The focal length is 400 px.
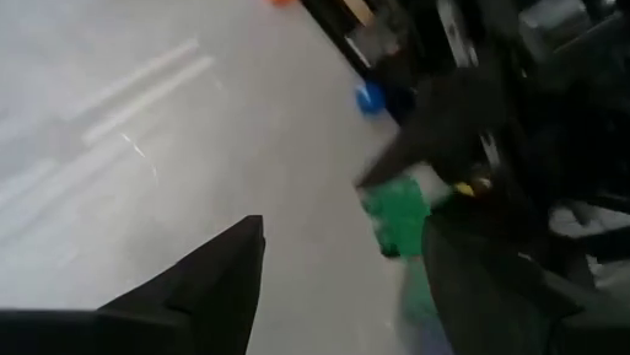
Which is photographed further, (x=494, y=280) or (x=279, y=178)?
(x=279, y=178)

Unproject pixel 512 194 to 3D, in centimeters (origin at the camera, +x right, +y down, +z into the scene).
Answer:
(10.7, 0.9, 22.1)

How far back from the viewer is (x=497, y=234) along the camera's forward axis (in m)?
0.208

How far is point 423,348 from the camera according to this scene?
0.416 m

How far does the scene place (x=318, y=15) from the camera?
0.534m

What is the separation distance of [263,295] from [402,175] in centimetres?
17.9

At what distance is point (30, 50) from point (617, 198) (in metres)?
0.363

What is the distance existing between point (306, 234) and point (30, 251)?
0.724 ft

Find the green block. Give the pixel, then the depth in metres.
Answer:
[398, 216], 0.194 metres

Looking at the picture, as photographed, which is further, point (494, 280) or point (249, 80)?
point (249, 80)

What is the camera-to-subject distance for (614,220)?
1.841 ft

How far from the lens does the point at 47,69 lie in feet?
0.881

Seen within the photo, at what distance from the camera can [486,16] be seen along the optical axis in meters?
0.178

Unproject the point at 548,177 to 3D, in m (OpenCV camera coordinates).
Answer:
(0.121, 0.000, 0.211)

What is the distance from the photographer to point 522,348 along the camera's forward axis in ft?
0.214

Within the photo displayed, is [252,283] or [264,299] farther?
[264,299]

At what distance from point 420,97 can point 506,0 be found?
6.5 centimetres

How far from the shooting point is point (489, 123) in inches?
7.51
